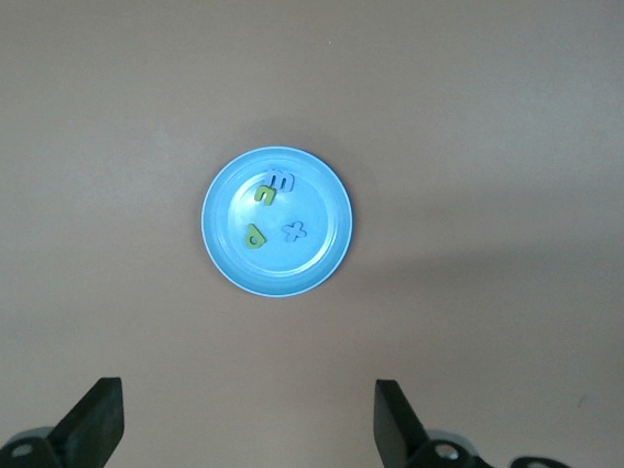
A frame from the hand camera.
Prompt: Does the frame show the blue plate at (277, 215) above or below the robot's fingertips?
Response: Above

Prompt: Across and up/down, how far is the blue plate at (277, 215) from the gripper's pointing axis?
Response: Right 0.013 m / up 0.062 m

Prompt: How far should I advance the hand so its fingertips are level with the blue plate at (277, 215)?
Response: Around 0.426 m

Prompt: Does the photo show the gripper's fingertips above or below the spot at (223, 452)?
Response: Above

